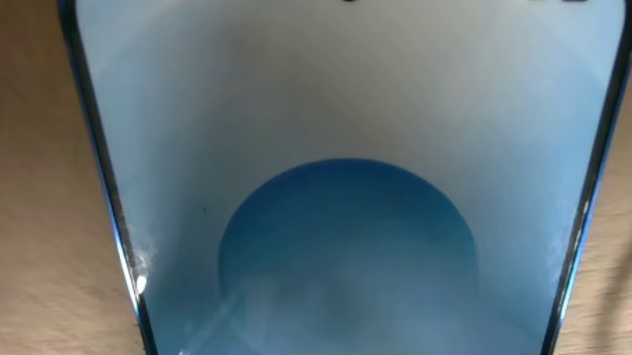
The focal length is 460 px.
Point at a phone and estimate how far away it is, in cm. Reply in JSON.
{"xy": [350, 120], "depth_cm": 6.9}
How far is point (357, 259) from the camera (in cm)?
7.9
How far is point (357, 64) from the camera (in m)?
0.07
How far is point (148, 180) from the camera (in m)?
0.07
